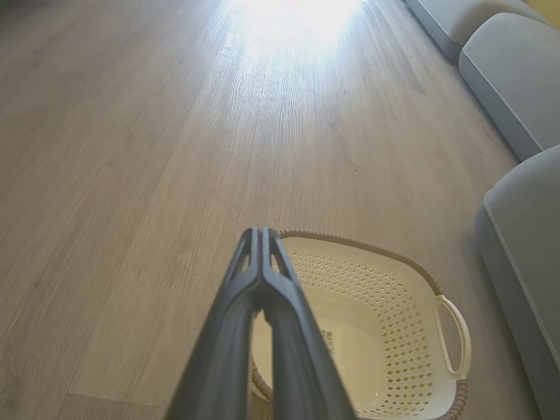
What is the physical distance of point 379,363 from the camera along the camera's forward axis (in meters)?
0.492

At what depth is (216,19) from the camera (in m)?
1.171

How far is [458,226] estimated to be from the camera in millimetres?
789

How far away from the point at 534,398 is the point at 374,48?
151.4 centimetres

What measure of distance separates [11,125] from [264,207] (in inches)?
23.71

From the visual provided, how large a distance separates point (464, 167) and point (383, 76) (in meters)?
0.561

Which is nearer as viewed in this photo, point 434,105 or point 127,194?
point 127,194

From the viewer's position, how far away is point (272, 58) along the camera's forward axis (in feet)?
3.577

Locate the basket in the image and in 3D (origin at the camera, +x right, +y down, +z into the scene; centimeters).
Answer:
(398, 315), at (20.2, 18.1, 49.9)

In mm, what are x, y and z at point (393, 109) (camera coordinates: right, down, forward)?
(432, -385, 1095)

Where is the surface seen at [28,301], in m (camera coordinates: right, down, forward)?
(-0.391, 0.144, 0.419)

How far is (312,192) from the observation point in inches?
28.27

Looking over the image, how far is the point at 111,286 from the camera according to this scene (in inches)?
18.21

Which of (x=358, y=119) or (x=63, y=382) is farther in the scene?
(x=358, y=119)

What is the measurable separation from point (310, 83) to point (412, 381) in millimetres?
958

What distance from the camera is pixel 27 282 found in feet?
1.425

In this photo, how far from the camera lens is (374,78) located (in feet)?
4.030
